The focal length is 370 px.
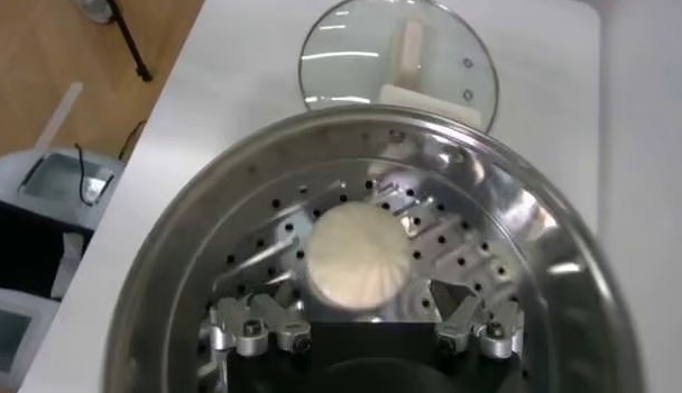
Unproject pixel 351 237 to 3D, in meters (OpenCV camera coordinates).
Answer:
(0.007, 0.027, 0.245)

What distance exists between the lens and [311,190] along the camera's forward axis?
0.30 meters

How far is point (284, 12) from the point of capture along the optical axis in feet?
1.75

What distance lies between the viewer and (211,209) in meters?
0.25

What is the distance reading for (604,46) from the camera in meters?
0.57

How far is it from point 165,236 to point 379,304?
14.4cm

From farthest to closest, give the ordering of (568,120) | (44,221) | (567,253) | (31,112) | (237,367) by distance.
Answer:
1. (31,112)
2. (44,221)
3. (568,120)
4. (567,253)
5. (237,367)

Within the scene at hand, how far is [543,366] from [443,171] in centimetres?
15.8

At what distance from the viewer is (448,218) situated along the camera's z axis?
11.68 inches

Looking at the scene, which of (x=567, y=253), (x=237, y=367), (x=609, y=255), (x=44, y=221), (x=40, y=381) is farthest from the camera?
(x=44, y=221)

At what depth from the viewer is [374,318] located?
27.1 cm

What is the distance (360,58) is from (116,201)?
35.8 centimetres

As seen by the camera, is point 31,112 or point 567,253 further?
point 31,112

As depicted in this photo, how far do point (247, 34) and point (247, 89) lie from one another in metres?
0.09

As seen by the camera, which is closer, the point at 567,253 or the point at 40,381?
the point at 567,253

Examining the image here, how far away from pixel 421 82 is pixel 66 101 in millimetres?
1357

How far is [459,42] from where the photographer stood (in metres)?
0.54

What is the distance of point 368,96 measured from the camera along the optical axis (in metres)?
0.50

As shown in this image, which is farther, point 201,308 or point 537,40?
point 537,40

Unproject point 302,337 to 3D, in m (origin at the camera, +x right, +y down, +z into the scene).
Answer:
(-0.016, 0.056, 0.148)

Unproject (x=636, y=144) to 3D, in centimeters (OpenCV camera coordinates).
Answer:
(38.1, -6.7, 47.3)

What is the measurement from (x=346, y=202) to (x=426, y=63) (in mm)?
316

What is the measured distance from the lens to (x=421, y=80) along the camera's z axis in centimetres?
50.5
